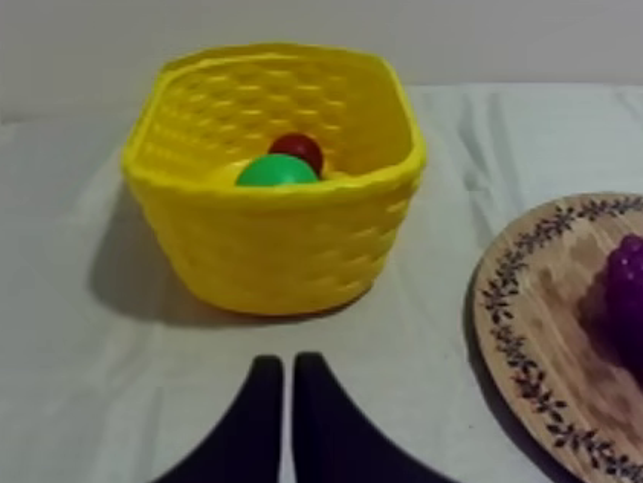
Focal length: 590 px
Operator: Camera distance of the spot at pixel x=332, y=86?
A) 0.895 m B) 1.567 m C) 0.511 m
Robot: C) 0.511 m
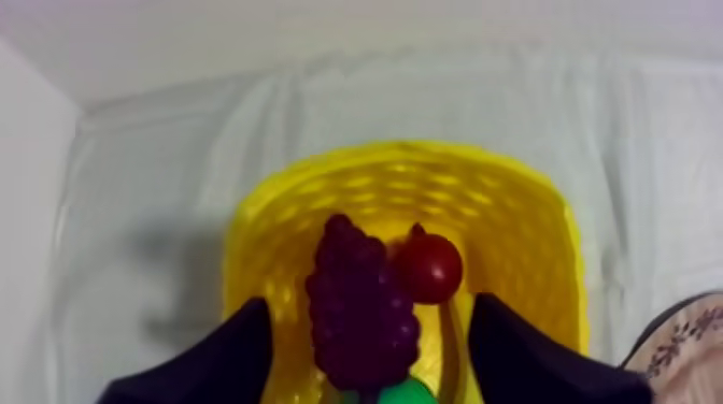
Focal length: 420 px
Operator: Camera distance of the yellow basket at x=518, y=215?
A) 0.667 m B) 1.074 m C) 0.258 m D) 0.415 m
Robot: C) 0.258 m
